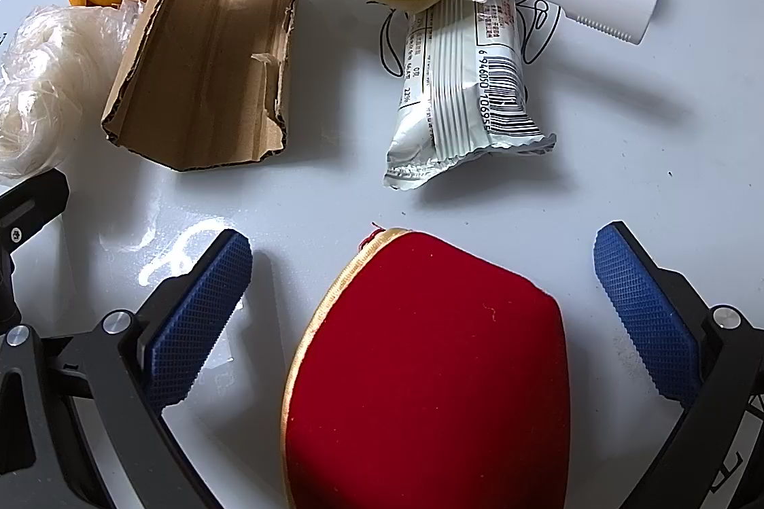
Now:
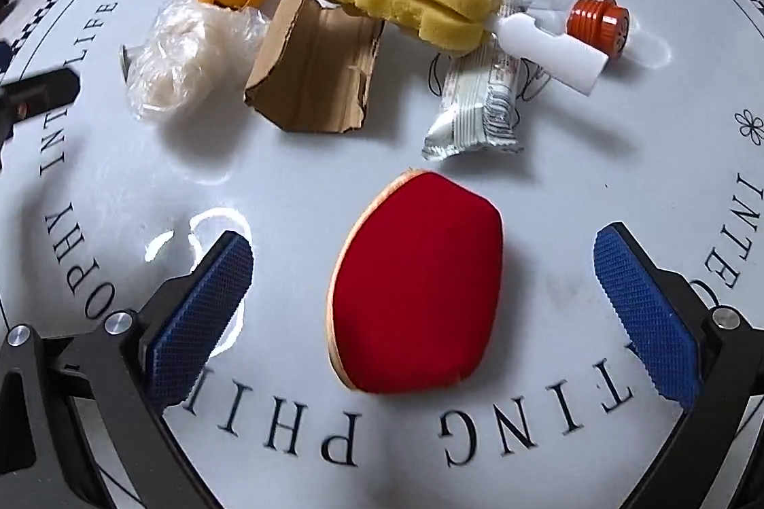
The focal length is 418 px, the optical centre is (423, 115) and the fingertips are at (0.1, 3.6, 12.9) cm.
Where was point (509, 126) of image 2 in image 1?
[524, 112]
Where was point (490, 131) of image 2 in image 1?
[495, 125]
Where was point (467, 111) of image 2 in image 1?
[451, 98]
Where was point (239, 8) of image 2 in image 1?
[116, 4]
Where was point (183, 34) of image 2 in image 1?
[34, 48]
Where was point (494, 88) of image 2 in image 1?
[488, 51]
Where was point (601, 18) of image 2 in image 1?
out of view
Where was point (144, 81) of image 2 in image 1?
out of view
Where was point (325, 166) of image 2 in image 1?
[242, 218]
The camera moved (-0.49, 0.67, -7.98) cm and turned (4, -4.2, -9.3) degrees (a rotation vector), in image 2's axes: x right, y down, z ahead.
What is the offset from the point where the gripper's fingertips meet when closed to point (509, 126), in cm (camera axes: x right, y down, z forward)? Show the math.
Match in image 1: (524, 112)
Lens distortion: small
Corrected for the turn = (524, 112) rotated by (-4, 4.2, 9.3) degrees = (554, 161)
Shift in x = 554 − 509 = 45 px
Pixels from centre = 554 − 423 = 131 px
Depth = (focal length × move right − pixels from centre × move ahead) / shift = (418 × (-0.49) − 131 × (-7.98)) / 45 = (-204.82 − (-1045.38)) / 45 = 840.56 / 45 = 18.7 cm
Right of the camera = (x − centre x) × depth / focal length = (509 − 423) × 18.7 / 418 = 3.8 cm
Down from the camera = (y − centre y) × depth / focal length = (126 − 115) × 18.7 / 418 = 0.5 cm
From the fingertips = (right, down, depth) − fingertips = (3.8, 0.5, 18.7) − (0.1, 3.6, 12.9) = (3.7, -3.1, 5.8) cm
If I closed now, would that point be between the fingertips? no
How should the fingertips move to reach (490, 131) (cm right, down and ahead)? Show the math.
Match in image 1: (495, 125)
Lens distortion: small
Corrected for the turn = (495, 125) rotated by (-4, 4.2, 9.3) degrees = (522, 169)
Shift in y = 169 − 131 = 38 px
Pixels from centre = 169 − 115 = 54 px
Depth = (focal length × move down − pixels from centre × move ahead) / shift = (418 × 0.67 − 54 × (-7.98)) / 38 = (280.06 − (-430.92)) / 38 = 710.98 / 38 = 18.7 cm
Right of the camera = (x − centre x) × depth / focal length = (490 − 423) × 18.7 / 418 = 3.0 cm
Down from the camera = (y − centre y) × depth / focal length = (131 − 115) × 18.7 / 418 = 0.7 cm
From the fingertips = (right, down, depth) − fingertips = (3.0, 0.7, 18.7) − (0.1, 3.6, 12.9) = (2.9, -2.9, 5.8) cm
If I closed now, would that point be between the fingertips? no
